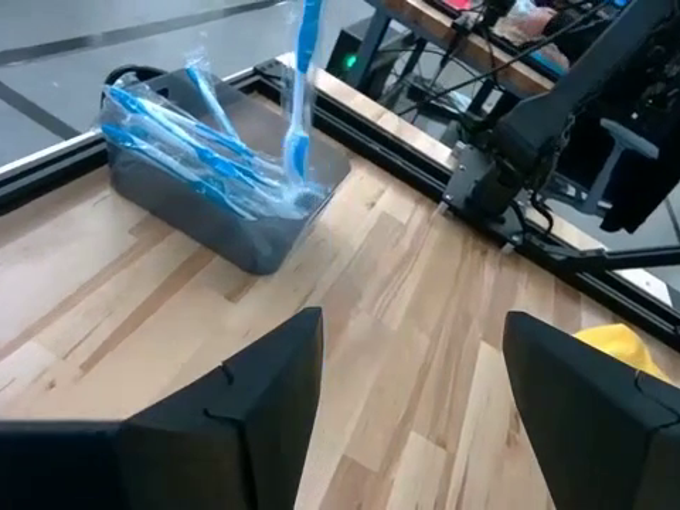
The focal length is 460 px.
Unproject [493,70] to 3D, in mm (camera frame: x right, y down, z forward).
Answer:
(520, -624, 1513)

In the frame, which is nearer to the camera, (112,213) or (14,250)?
(14,250)

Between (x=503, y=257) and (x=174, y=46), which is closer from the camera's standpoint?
(x=503, y=257)

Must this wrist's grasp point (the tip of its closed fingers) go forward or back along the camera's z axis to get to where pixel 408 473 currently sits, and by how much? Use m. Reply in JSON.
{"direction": "forward", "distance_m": 0.242}

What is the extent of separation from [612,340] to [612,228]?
1730mm

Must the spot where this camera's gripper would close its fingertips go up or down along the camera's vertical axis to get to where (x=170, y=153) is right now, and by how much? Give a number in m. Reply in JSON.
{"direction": "up", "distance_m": 0.105}

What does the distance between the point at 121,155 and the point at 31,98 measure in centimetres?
176.2

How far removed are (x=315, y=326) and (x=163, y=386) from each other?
10.69 inches

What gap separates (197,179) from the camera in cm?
40.2

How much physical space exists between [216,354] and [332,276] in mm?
150

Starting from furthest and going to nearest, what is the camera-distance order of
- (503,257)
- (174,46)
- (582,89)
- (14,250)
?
1. (174,46)
2. (503,257)
3. (582,89)
4. (14,250)

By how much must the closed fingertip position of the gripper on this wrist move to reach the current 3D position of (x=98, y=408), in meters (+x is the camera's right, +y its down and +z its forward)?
(-0.173, 0.079, 0.196)

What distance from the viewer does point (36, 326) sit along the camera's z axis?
12.83 inches

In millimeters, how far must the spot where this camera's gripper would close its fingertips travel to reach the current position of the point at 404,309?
373

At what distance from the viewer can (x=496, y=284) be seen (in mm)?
571

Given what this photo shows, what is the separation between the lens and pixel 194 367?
0.347 metres

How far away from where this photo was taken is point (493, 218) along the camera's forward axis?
0.639m

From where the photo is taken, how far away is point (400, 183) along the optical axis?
2.129 feet

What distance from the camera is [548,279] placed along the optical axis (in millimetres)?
629

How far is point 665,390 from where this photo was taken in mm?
64

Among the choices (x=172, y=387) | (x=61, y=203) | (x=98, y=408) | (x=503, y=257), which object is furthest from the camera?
(x=503, y=257)

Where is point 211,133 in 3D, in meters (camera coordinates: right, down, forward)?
(-0.113, -0.108, 0.420)

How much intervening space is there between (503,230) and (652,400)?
1.977ft

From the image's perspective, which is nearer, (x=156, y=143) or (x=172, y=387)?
(x=172, y=387)

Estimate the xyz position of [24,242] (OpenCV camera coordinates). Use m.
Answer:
(-0.239, -0.009, 0.366)

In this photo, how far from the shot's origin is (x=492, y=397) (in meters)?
0.436

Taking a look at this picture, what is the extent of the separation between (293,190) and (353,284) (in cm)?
11.6
